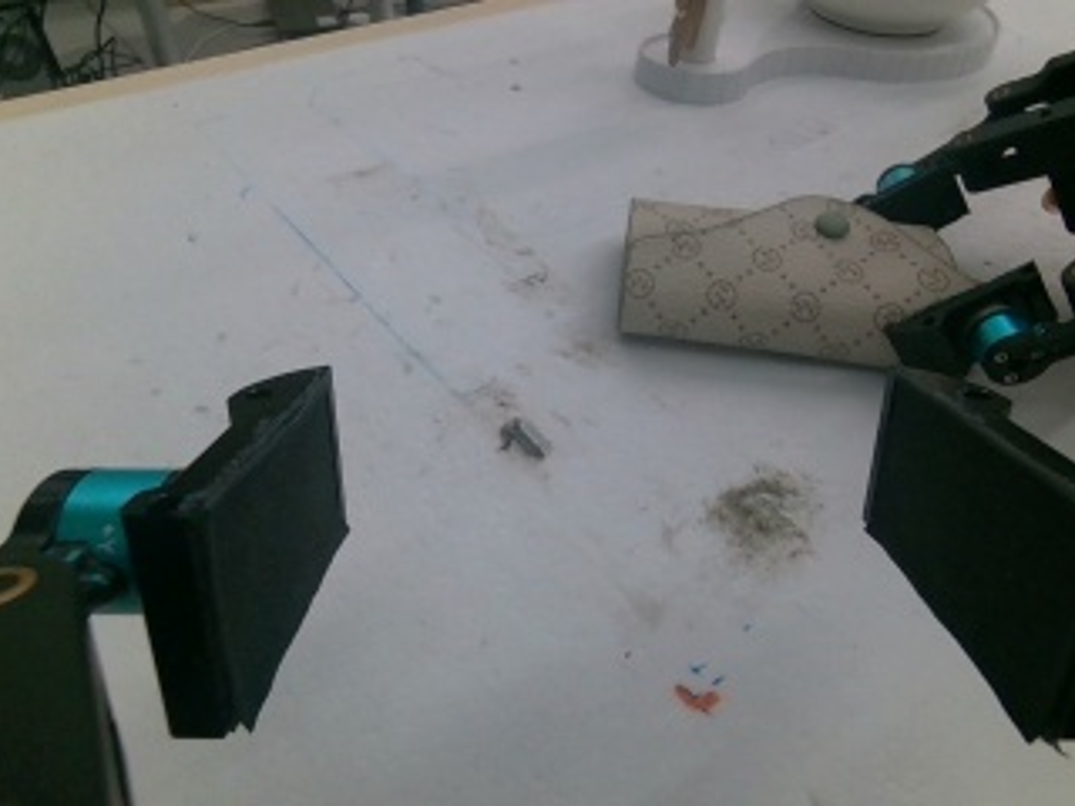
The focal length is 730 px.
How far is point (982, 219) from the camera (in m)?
0.297
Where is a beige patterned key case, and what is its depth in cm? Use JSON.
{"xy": [770, 287], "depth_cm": 22.2}
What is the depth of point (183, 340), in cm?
22.5
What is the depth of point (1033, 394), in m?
0.226
